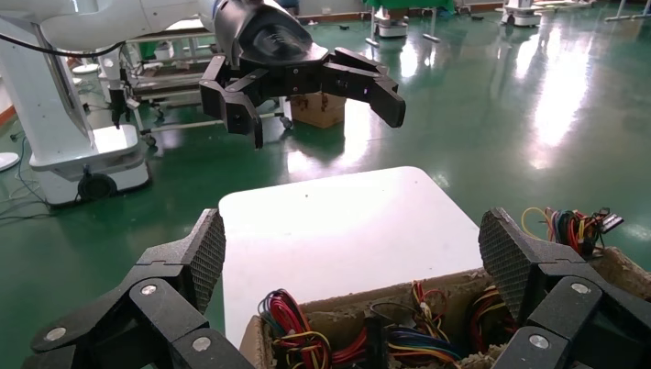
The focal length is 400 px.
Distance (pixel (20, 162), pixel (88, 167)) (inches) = 31.4
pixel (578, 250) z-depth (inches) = 15.8
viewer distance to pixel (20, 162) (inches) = 94.9
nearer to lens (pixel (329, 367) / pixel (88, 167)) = pixel (329, 367)
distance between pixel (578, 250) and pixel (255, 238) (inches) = 25.7
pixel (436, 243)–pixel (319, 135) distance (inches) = 75.8
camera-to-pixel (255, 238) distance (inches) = 35.5
